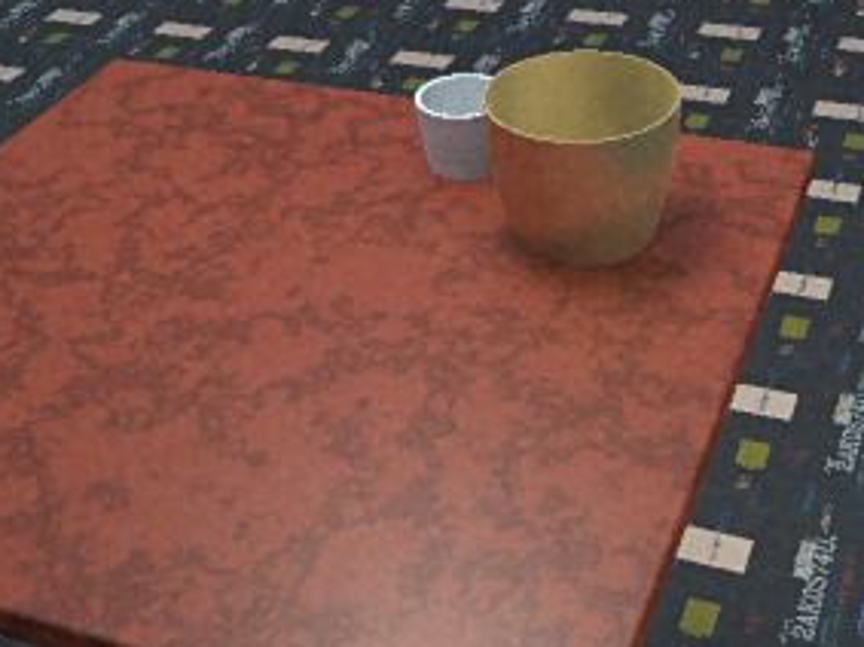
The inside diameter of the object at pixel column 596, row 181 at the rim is 16 centimetres.
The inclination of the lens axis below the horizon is 36 deg.
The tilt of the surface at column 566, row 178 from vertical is 4 deg.
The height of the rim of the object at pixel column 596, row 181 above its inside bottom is 12 centimetres.
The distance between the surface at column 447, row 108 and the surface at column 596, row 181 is 27 centimetres.
